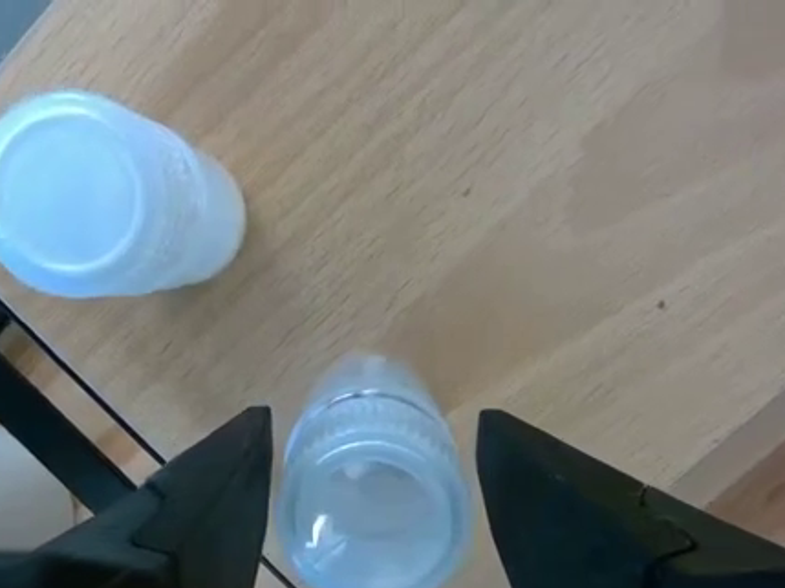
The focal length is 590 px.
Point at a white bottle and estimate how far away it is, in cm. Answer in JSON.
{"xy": [110, 209], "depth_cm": 8.9}
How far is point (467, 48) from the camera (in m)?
0.138
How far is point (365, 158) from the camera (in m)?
0.143
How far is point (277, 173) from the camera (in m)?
0.145
